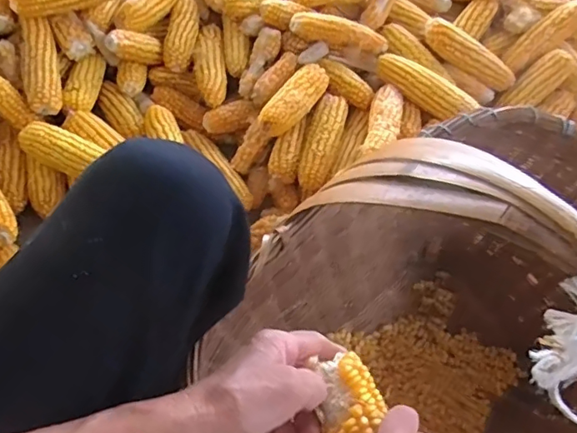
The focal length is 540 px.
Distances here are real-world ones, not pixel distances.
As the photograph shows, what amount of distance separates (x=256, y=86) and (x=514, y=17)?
0.443 m

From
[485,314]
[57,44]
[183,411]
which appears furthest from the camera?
[57,44]

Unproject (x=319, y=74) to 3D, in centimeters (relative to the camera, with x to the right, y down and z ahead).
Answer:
(4.8, -21.6, 82.4)

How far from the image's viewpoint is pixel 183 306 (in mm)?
335

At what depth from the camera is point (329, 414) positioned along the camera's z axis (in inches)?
14.28

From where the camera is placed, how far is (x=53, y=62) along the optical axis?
2.697 feet

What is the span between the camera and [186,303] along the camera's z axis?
1.107ft

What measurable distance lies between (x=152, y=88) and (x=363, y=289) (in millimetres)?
487

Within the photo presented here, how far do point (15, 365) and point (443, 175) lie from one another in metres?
0.300

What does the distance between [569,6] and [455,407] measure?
66.0cm

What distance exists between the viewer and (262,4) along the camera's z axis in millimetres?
867

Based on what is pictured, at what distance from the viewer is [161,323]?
0.323 metres

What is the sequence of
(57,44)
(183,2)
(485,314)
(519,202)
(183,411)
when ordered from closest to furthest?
1. (183,411)
2. (519,202)
3. (485,314)
4. (57,44)
5. (183,2)

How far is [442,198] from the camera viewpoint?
1.259 feet

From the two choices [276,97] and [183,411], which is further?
[276,97]

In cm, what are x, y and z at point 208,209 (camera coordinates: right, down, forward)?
(-4.8, -0.4, 32.7)

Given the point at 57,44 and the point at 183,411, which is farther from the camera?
the point at 57,44

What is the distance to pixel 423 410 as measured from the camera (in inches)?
27.10

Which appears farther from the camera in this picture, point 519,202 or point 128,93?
point 128,93

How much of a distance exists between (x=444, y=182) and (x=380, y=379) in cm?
37.7

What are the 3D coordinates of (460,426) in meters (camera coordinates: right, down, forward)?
(0.217, 0.265, 0.682)

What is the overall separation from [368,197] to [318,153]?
358mm

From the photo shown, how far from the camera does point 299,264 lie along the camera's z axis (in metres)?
0.624
